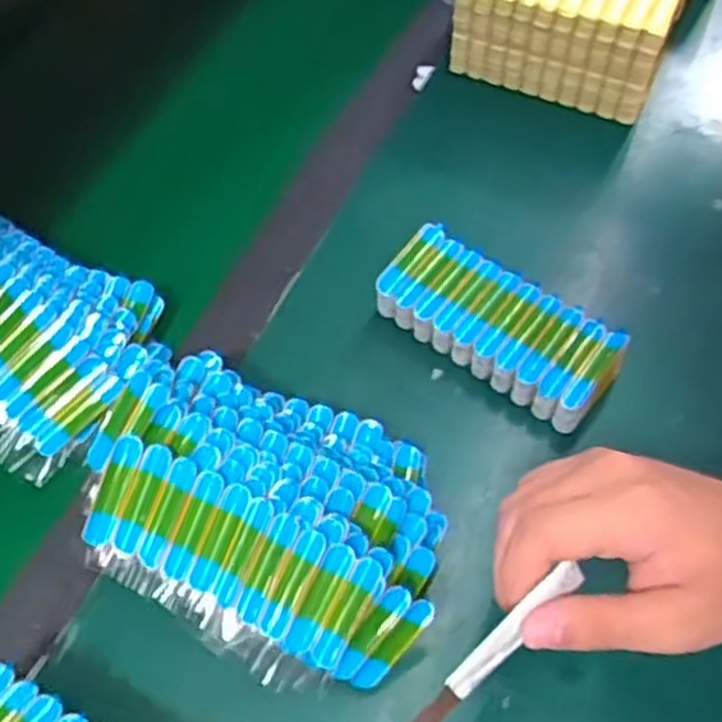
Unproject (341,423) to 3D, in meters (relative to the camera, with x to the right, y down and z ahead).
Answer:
(-0.011, 0.036, 0.485)

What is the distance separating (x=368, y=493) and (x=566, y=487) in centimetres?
12.0

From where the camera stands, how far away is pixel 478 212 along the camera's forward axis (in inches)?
25.42

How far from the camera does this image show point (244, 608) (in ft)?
1.413

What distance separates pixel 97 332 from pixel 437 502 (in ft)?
0.757

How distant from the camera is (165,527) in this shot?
0.438 m

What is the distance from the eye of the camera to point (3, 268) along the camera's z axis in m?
0.532

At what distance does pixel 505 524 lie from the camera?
357mm

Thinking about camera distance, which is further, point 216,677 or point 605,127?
point 605,127

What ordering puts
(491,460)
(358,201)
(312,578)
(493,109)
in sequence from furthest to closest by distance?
(493,109), (358,201), (491,460), (312,578)

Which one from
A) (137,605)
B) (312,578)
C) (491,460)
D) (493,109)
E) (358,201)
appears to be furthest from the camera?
(493,109)

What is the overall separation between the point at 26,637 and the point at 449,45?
541mm

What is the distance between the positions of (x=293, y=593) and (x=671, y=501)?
0.190 metres

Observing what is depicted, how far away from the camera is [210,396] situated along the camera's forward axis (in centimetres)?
46.7

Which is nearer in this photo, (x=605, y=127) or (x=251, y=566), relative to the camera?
(x=251, y=566)

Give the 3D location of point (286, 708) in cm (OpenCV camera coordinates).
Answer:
(-4.0, 18.8, 45.2)

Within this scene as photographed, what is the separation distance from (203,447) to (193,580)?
2.77 inches

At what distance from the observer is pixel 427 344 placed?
22.34 inches

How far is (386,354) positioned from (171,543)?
8.10 inches

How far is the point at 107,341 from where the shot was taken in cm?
51.2

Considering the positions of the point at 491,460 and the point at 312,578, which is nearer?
the point at 312,578

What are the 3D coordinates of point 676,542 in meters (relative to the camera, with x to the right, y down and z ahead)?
(0.124, 0.071, 0.329)

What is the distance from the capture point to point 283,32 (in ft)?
3.590
